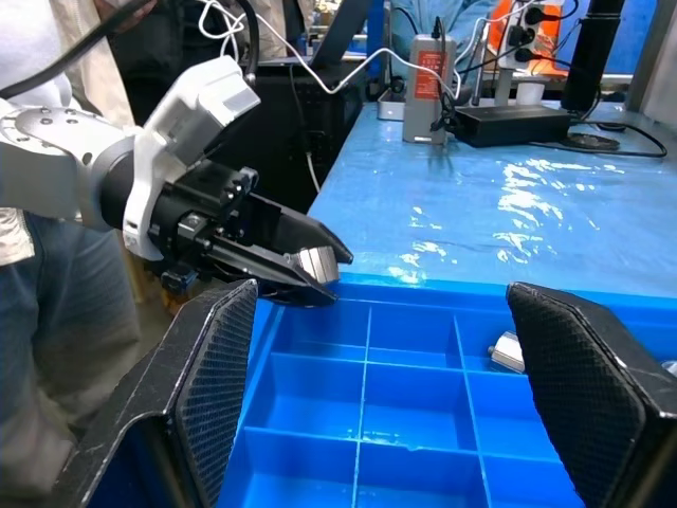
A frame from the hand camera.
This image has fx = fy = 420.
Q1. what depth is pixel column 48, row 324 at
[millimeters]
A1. Around 639 mm.

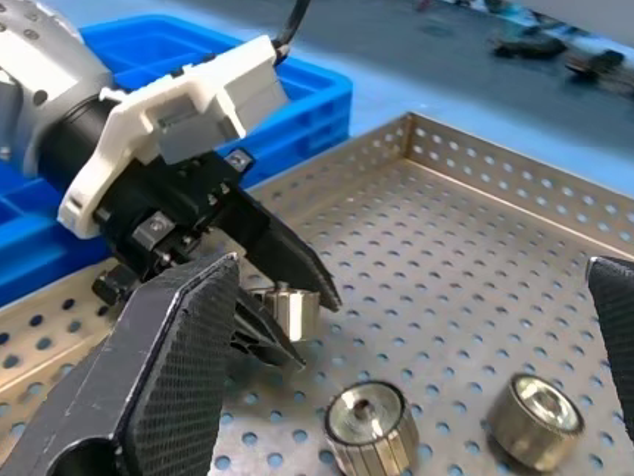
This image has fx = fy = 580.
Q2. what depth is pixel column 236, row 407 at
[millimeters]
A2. Around 262 mm.

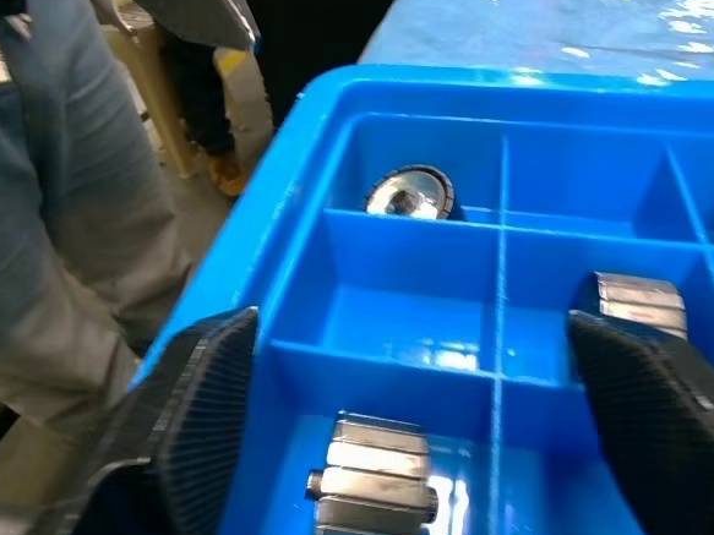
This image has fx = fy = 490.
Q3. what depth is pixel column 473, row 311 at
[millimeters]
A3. Around 150 mm.

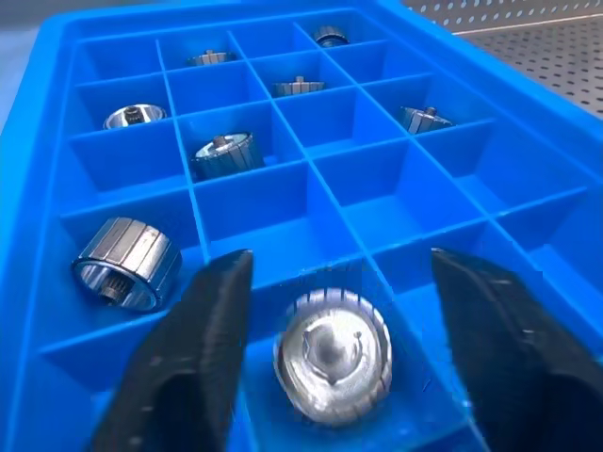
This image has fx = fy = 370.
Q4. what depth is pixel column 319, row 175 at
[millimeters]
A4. Around 163 mm.

